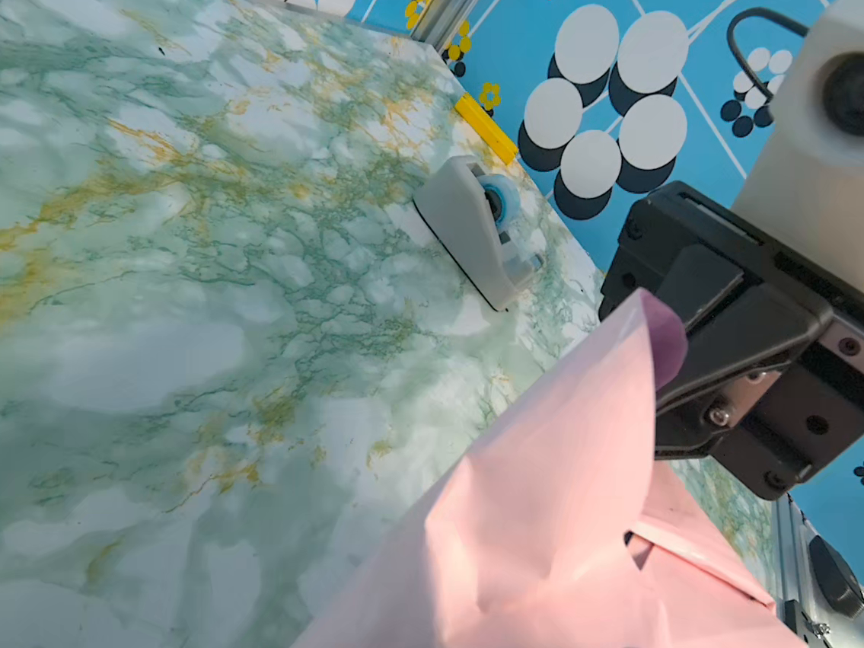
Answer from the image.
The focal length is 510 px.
longest extent of the grey tape dispenser located at (473, 230) (centimeters) = 11.4
estimated width of the grey tape dispenser located at (473, 230) (centimeters) = 6.9
